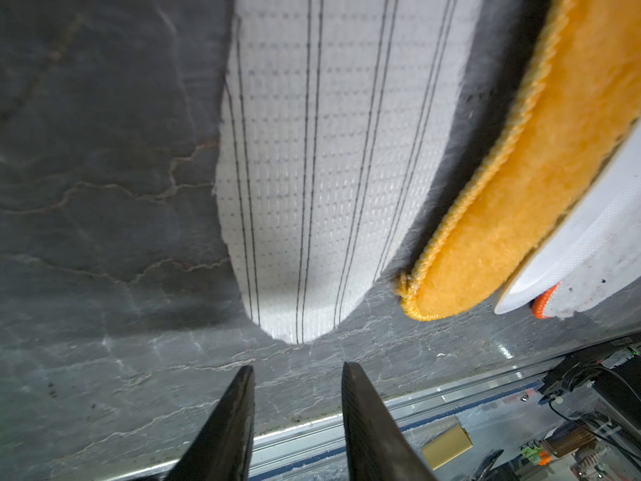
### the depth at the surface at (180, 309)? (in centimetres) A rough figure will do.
9cm

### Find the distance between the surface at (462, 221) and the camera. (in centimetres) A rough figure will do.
10cm

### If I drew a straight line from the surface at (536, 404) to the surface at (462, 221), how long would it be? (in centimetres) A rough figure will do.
46cm

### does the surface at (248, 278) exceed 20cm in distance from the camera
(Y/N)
N

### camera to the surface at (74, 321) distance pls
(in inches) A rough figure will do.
3in

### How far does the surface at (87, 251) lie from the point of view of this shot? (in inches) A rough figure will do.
3in

